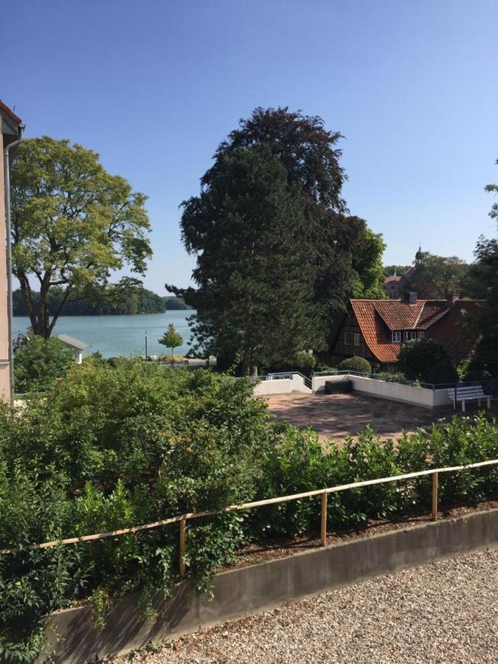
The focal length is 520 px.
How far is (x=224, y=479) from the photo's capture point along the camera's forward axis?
545 cm

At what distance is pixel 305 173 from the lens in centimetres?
3262

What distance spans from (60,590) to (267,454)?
10.1 feet

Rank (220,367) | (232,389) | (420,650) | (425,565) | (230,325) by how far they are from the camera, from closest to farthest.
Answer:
(420,650)
(425,565)
(232,389)
(230,325)
(220,367)

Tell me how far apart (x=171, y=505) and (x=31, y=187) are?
27643mm

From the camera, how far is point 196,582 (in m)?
5.28

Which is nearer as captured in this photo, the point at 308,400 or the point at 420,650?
the point at 420,650

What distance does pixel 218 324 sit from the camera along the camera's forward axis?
89.0ft

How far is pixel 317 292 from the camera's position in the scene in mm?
33000

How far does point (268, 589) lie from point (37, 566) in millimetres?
2455

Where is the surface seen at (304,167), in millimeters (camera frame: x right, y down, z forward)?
(3456, -10299, 32438)

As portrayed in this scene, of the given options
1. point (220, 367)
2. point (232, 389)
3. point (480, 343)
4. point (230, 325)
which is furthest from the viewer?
point (220, 367)

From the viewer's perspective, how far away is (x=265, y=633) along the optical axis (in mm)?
5270

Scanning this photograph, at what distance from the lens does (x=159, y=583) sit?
5129mm

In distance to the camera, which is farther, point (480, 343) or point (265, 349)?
point (265, 349)

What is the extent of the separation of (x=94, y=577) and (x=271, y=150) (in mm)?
29247

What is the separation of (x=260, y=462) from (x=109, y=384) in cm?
333

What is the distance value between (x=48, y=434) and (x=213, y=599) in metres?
3.02

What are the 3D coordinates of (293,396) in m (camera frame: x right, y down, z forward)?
(2.04, 2.98, 23.94)

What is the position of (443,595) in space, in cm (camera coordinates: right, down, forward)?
(224, 305, 600)

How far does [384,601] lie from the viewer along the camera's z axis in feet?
19.2

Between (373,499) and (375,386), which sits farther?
(375,386)

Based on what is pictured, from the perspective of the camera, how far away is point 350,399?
75.6 ft
